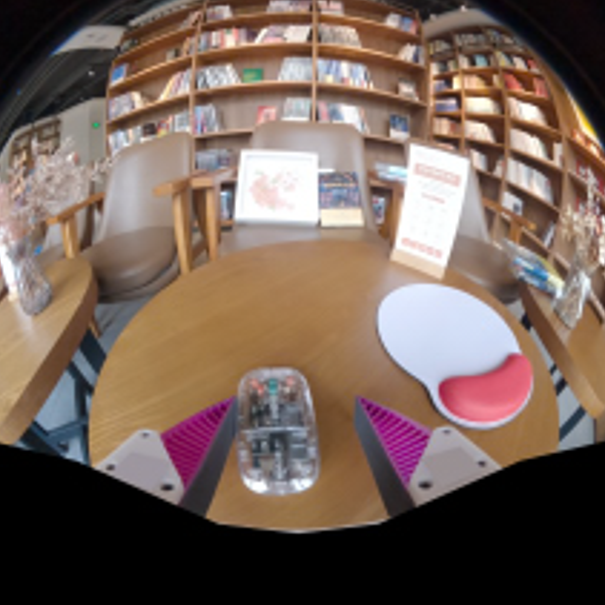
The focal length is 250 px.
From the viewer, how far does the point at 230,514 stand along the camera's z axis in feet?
0.41

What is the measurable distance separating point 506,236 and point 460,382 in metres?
2.85

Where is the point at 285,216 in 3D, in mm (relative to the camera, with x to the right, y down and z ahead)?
(-60, -307, 858)

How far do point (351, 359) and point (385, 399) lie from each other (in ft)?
0.19

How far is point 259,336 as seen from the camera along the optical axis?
0.28 metres

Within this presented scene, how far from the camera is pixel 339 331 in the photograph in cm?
29.1

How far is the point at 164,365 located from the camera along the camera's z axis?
0.760 ft

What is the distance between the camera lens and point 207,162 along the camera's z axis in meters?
1.56

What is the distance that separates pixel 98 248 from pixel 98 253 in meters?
0.08

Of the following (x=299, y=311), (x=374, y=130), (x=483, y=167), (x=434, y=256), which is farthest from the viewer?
(x=483, y=167)

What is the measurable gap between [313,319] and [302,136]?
0.88 m

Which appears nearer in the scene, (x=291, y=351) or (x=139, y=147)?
(x=291, y=351)

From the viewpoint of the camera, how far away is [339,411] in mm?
207

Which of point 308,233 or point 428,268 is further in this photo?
point 308,233

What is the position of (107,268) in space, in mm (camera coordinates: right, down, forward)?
(-604, -110, 596)

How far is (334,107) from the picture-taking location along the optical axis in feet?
4.49

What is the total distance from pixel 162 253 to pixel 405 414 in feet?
2.52

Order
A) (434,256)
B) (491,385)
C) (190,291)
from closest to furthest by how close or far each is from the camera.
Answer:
1. (491,385)
2. (190,291)
3. (434,256)

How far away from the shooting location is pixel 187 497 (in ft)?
0.19

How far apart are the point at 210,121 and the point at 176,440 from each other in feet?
6.57

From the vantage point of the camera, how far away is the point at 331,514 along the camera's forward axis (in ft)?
0.43

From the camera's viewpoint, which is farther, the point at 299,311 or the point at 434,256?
the point at 434,256

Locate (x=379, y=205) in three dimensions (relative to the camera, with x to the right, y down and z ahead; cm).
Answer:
(59.4, -74.7, 176.0)
